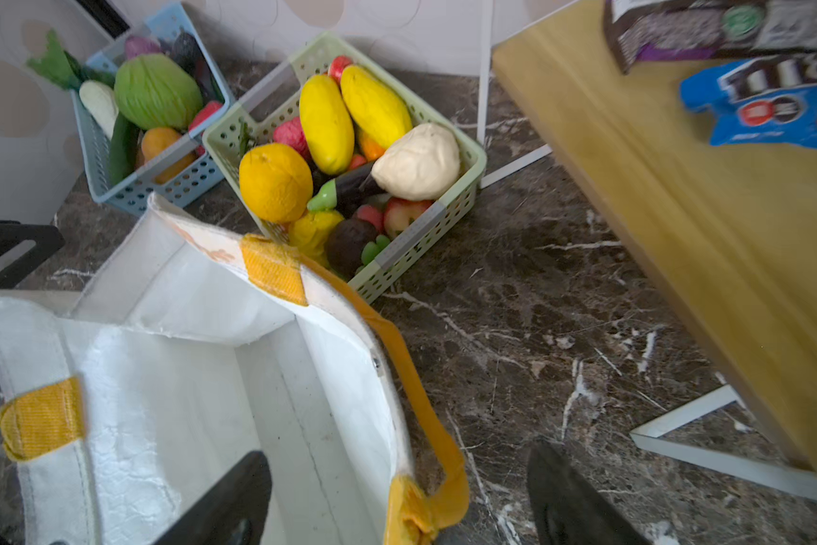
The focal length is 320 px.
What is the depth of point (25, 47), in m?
0.516
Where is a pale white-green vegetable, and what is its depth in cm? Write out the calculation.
Location: (417, 169)
Edge pixels: (391, 194), (453, 135)
Apparent size = √((453 - 391)² + (194 - 135)²) = 86 px
Physical size ≈ 7.8 cm
Depth = focal length × physical size / apparent size = 320 × 7.8 / 86 = 29.0 cm
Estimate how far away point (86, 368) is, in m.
0.213
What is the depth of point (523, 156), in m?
0.390
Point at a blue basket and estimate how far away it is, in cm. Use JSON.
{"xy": [170, 22], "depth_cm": 52.3}
